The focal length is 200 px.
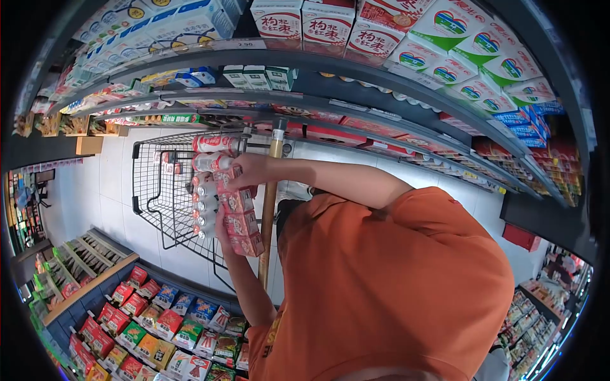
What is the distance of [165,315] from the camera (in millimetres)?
1119

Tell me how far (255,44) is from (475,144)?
32.99 inches

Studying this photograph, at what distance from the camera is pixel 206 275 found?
1506mm

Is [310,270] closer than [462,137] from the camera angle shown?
Yes

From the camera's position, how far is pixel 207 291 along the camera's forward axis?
153.4cm

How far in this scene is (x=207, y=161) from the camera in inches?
20.99

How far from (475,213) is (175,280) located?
126.25 inches

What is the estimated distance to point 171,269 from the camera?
152.8 cm

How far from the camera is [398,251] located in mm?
219

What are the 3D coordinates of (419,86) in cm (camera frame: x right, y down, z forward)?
(22.5, -20.9, 28.6)

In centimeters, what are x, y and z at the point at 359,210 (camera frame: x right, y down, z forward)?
(12.0, 3.2, 40.6)

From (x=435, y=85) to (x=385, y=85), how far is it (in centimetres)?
12.5

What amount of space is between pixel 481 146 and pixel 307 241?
30.52 inches

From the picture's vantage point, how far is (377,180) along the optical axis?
0.331 metres

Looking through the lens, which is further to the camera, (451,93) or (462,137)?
(462,137)

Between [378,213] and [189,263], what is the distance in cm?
170.9

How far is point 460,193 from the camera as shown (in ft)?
4.726

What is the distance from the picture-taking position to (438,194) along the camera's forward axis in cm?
27.4

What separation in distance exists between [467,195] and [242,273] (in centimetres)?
206.7

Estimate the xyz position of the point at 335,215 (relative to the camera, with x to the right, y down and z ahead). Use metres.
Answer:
(0.068, 0.041, 0.400)
